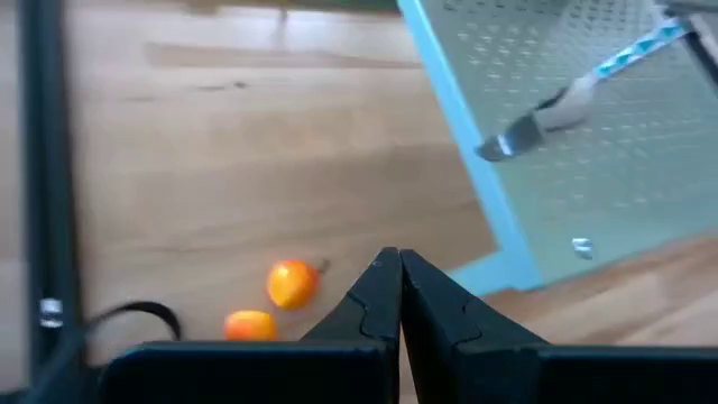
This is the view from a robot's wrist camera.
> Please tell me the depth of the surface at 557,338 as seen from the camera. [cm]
The depth is 31.3 cm.
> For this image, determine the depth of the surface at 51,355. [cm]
Roughly 18.3 cm.
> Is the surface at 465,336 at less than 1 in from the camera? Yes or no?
No.
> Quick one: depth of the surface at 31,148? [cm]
Estimated at 21.9 cm.
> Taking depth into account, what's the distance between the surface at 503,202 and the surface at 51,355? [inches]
Just about 9.1 in.
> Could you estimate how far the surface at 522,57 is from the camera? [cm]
Its depth is about 18.0 cm.
